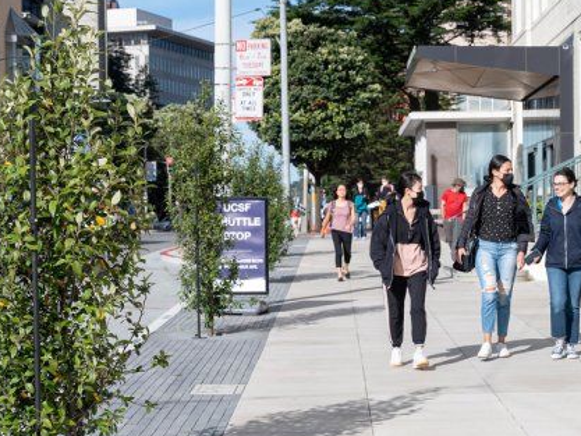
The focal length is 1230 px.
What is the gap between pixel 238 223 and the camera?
15.3 m

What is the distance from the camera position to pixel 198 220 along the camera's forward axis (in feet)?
44.3

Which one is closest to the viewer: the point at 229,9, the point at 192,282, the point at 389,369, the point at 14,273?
the point at 14,273

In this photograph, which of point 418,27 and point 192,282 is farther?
point 418,27

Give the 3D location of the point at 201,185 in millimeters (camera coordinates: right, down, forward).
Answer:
(-981, -352, 13491)

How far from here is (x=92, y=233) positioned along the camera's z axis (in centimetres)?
564

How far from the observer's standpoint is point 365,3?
5352 cm

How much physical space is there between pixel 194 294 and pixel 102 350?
298 inches

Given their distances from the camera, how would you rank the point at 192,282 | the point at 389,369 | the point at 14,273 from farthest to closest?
the point at 192,282 → the point at 389,369 → the point at 14,273

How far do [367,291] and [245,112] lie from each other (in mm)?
5665

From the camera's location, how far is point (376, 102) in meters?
61.5

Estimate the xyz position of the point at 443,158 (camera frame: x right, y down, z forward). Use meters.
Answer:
(5.85, -2.29, 47.00)

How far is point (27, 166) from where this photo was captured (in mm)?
5575

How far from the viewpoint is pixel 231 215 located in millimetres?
15223

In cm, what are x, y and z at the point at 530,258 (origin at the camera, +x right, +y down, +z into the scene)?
(224, 38, 1155)

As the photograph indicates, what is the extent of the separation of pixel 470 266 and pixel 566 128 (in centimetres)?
1904

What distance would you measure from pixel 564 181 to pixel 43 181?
6851 mm

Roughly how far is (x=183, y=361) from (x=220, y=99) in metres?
5.33

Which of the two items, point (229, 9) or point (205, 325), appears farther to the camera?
point (229, 9)

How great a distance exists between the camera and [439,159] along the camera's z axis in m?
47.1

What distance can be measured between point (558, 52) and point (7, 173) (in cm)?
2585

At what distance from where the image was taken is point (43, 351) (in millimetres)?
5677

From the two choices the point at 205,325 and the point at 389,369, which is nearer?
the point at 389,369
